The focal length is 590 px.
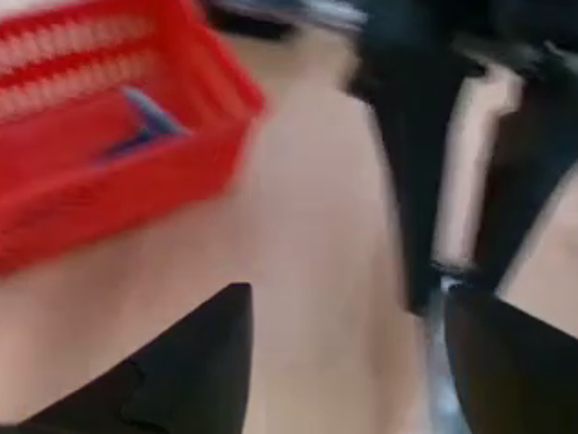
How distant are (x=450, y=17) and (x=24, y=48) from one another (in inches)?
8.72

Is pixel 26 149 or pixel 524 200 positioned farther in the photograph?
pixel 26 149

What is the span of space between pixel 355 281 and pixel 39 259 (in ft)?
0.468

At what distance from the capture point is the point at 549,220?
0.986 feet

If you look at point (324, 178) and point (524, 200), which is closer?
point (524, 200)

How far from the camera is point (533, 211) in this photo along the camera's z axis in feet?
0.564

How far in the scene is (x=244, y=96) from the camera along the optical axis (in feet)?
0.872

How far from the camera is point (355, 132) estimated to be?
330 mm

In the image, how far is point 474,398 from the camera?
0.092 metres

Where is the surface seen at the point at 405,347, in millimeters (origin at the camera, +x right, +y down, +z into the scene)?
(50, 56, 254)

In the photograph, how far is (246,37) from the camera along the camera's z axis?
0.375 metres

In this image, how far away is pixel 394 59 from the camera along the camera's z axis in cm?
15.8

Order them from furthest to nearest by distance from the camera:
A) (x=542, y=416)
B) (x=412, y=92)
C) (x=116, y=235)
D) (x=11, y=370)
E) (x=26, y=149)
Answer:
(x=26, y=149) > (x=116, y=235) > (x=11, y=370) > (x=412, y=92) > (x=542, y=416)

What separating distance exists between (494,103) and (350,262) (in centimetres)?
15.0

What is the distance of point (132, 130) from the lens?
1.034ft

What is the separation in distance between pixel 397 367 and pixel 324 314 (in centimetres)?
3.9

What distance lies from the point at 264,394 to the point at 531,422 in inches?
6.88

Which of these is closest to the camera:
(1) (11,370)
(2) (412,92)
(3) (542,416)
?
(3) (542,416)

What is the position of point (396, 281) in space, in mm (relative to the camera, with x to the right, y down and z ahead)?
(50, 30, 274)

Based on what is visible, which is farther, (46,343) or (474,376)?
(46,343)

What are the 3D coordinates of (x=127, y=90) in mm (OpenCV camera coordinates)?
(-84, -65, 307)

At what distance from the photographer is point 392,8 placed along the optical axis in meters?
0.158

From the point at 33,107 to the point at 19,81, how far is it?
17mm
